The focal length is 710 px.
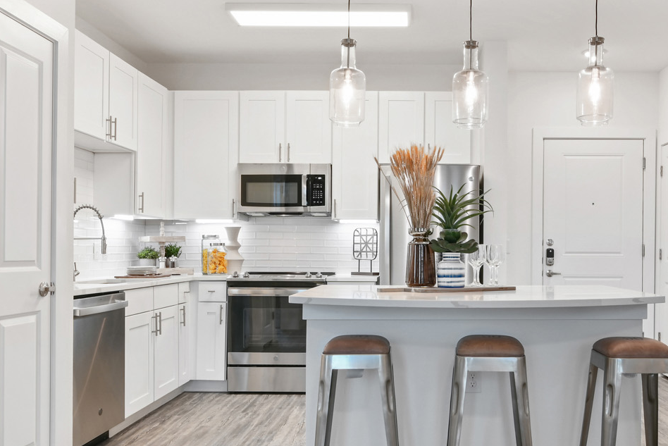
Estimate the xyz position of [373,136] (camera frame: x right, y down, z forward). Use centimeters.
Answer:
(34, -70, 584)

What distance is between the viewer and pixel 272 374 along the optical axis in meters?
5.44

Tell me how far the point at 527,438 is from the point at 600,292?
2.91 ft

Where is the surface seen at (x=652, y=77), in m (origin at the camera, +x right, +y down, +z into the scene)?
(2.83, -1.29, 6.11)

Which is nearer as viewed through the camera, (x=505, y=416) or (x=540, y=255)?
(x=505, y=416)

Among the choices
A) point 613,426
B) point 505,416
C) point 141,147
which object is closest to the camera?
point 613,426

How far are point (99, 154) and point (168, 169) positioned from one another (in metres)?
0.64

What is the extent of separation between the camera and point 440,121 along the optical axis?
5.80 metres

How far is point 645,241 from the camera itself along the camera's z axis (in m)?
6.02

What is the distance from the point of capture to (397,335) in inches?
124

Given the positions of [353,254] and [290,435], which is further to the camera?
[353,254]

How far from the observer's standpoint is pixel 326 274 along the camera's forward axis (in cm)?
588

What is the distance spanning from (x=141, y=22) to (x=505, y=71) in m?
2.72

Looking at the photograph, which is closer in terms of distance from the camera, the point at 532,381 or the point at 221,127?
the point at 532,381

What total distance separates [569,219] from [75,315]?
4201 mm

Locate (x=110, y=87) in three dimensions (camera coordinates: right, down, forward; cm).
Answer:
(-144, -88, 493)

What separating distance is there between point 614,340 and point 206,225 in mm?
4182

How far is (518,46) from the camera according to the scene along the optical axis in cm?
555

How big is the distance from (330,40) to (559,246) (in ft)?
8.60

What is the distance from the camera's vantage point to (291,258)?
6201 mm

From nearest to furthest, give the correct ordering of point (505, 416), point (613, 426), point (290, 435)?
point (613, 426)
point (505, 416)
point (290, 435)

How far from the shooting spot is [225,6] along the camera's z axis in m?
4.88

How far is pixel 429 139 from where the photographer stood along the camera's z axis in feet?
18.9
